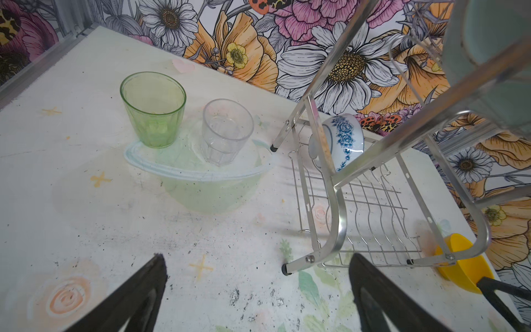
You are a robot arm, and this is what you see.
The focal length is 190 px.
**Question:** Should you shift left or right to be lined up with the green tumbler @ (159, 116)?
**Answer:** Pretty sure it's left.

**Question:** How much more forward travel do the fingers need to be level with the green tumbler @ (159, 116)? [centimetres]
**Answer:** Roughly 19.0 centimetres.

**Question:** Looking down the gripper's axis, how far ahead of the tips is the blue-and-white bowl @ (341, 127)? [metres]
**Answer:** Roughly 0.236 metres ahead of the tips.

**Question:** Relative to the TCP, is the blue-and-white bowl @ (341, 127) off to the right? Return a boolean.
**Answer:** true

